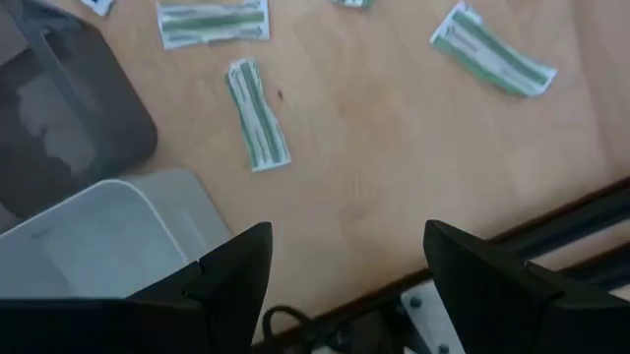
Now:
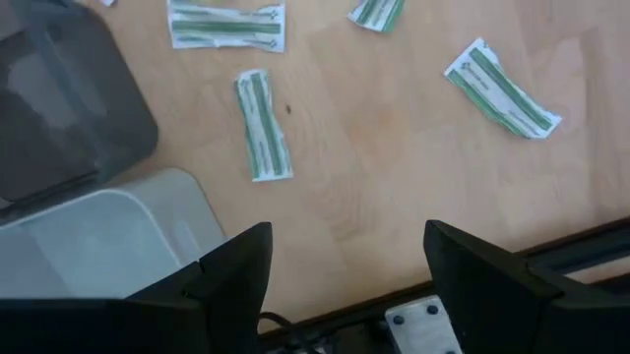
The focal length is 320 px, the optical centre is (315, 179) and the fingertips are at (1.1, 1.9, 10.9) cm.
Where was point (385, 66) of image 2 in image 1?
[370, 41]
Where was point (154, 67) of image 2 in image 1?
[148, 69]
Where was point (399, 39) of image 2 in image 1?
[380, 13]
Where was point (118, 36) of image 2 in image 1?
[113, 44]
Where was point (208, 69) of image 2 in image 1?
[199, 64]
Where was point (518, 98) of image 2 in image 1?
[508, 56]
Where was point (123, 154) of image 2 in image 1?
[123, 153]
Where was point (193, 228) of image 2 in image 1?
[196, 221]
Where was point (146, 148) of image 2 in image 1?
[145, 147]
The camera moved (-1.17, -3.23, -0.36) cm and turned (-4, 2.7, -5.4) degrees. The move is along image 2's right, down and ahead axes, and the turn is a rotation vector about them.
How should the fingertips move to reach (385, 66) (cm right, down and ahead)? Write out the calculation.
Match in image 1: (370, 41)
Lens distortion: small
Corrected for the turn = (370, 41) rotated by (4, -2.7, 5.4) degrees = (370, 20)
Parallax in y = 20 - 66 = -46 px
Pixels from centre = 20 - 179 = -159 px
Depth = (focal length × move down - pixels from centre × move ahead) / parallax = (320 × (-3.23) - (-159) × (-0.36)) / (-46) = (-1033.6 - 57.24) / (-46) = -1090.84 / (-46) = 23.7 cm
Right of the camera = (x - centre x) × depth / focal length = (385 - 315) × 23.7 / 320 = 5.2 cm
Down from the camera = (y - centre y) × depth / focal length = (66 - 179) × 23.7 / 320 = -8.4 cm
Offset = (right, down, depth) - fingertips = (5.2, -8.4, 23.7) - (1.1, 1.9, 10.9) = (4.1, -10.3, 12.8) cm
Between the fingers? no
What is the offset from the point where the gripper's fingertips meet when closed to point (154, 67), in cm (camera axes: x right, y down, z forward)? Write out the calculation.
Match in image 1: (148, 69)
Lens distortion: small
Corrected for the turn = (148, 69) rotated by (4, -2.7, 5.4) degrees = (136, 23)
Parallax in y = 23 - 67 = -44 px
Pixels from centre = 23 - 179 = -156 px
Depth = (focal length × move down - pixels from centre × move ahead) / parallax = (320 × (-3.23) - (-156) × (-0.36)) / (-44) = (-1033.6 - 56.16) / (-44) = -1089.76 / (-44) = 24.8 cm
Right of the camera ≈ -12.7 cm
Down from the camera ≈ -8.8 cm
Offset = (right, down, depth) - fingertips = (-12.7, -8.8, 24.8) - (1.1, 1.9, 10.9) = (-13.8, -10.7, 13.9) cm
Between the fingers? no
